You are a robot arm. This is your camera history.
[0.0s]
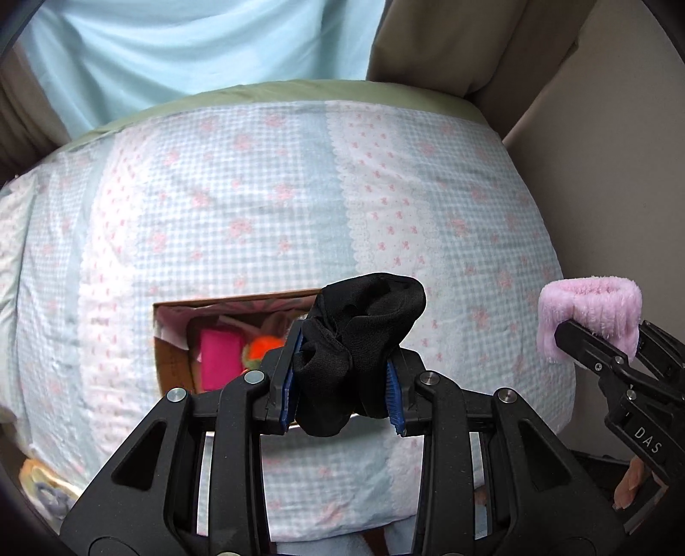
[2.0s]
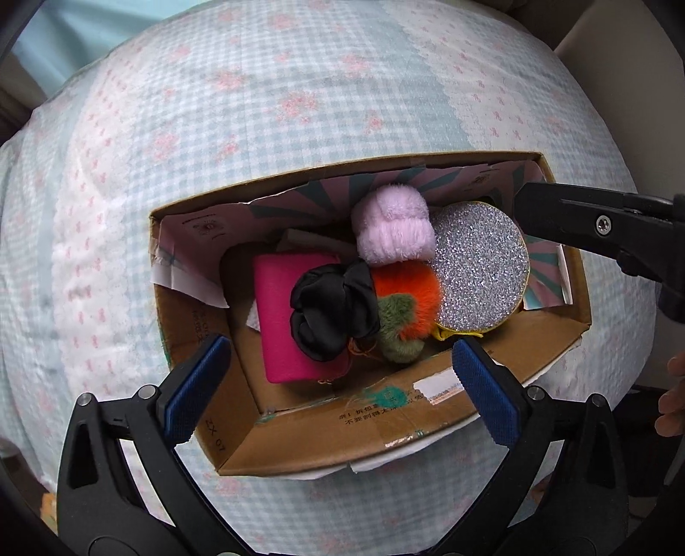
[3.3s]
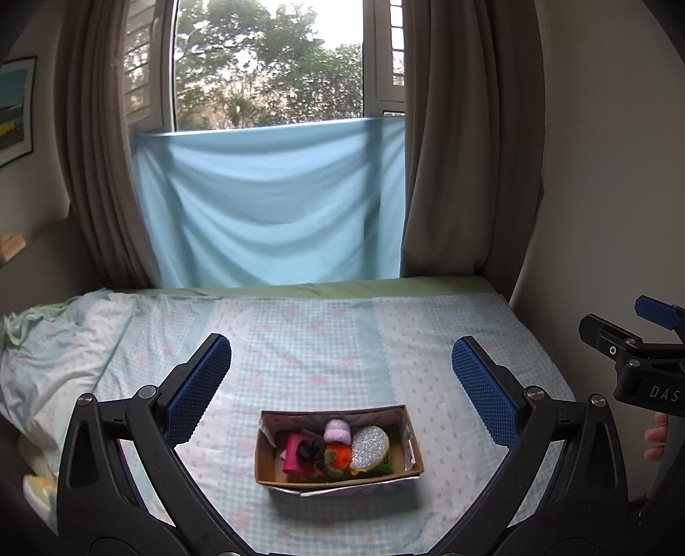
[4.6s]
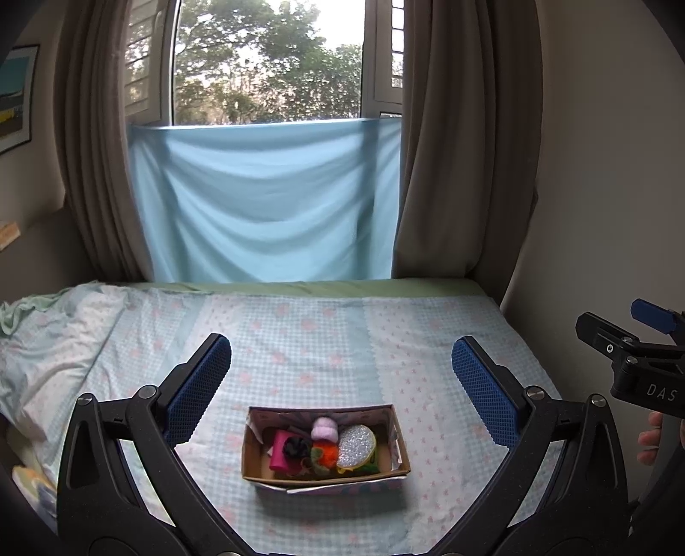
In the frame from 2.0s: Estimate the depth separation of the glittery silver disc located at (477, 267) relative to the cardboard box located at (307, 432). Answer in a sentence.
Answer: Relative to the camera, the glittery silver disc located at (477, 267) is deeper than the cardboard box located at (307, 432) by 29mm.
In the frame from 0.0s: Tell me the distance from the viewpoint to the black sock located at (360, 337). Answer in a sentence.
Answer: The range from the camera to the black sock located at (360, 337) is 94mm.
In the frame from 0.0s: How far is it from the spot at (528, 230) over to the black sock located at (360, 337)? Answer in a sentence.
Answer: The distance from the spot at (528, 230) to the black sock located at (360, 337) is 649mm.
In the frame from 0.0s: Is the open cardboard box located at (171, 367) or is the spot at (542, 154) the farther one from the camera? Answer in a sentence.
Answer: Comparing the open cardboard box located at (171, 367) with the spot at (542, 154), the object at greater depth is the spot at (542, 154).
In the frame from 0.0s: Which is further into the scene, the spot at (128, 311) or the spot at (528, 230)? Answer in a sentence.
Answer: Comparing the spot at (128, 311) with the spot at (528, 230), the object at greater depth is the spot at (528, 230).
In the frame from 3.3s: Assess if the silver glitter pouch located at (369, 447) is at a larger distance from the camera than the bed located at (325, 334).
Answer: No
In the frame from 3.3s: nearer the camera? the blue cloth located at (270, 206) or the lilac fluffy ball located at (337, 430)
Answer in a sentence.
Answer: Between the blue cloth located at (270, 206) and the lilac fluffy ball located at (337, 430), the lens is nearest to the lilac fluffy ball.
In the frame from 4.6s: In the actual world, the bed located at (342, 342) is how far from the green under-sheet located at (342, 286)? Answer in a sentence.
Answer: Measured in 3D, the distance from the bed located at (342, 342) to the green under-sheet located at (342, 286) is 278mm.
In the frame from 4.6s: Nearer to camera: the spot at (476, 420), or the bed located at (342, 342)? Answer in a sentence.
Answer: Comparing how far the spot at (476, 420) and the bed located at (342, 342) are from the camera, the nearer is the spot at (476, 420).
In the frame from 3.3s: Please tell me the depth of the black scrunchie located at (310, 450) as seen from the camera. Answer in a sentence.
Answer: From where the picture was taken, the black scrunchie located at (310, 450) is about 423mm away.
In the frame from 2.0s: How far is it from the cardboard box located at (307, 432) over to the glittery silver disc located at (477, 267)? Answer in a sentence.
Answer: The estimated distance from the glittery silver disc located at (477, 267) to the cardboard box located at (307, 432) is 172mm.
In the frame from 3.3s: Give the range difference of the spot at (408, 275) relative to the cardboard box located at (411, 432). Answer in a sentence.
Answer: Subtracting the depth of the cardboard box located at (411, 432) from that of the spot at (408, 275) gives 665mm.
